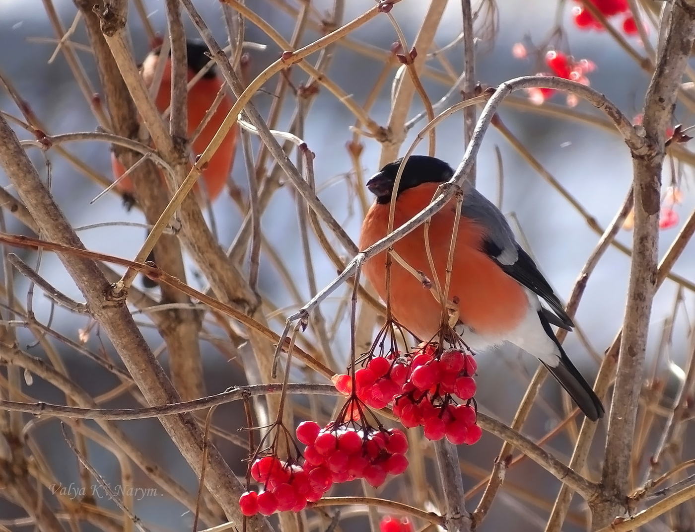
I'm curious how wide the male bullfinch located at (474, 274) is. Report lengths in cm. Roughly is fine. 6
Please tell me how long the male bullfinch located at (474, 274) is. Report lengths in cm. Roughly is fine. 15
